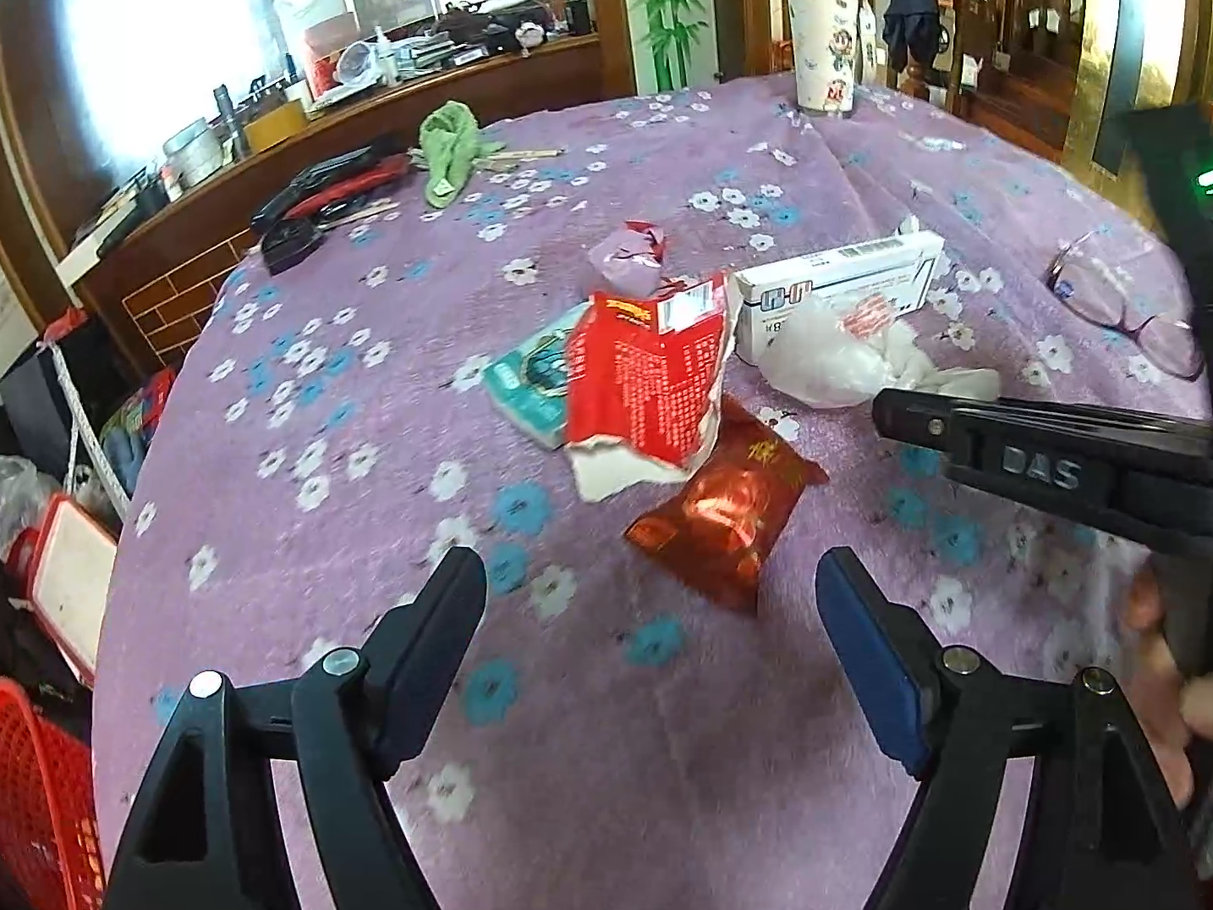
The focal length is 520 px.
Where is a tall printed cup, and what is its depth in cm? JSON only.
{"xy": [819, 47], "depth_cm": 45.5}
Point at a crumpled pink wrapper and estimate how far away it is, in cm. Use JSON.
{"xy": [629, 250], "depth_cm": 25.7}
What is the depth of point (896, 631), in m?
0.081
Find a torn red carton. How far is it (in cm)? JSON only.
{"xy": [647, 377], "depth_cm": 21.5}
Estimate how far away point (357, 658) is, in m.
0.070
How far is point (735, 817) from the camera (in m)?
0.120
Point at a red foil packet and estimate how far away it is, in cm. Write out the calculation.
Position in the image: (727, 521)
Endpoints: (681, 582), (786, 442)
Size in the image = sqrt((786 - 681)**2 + (582 - 442)**2) = 175 px
Physical size ~ 5.9 cm
Distance from the camera = focal length * physical size / size in the image = 520 * 5.9 / 175 = 17.5 cm
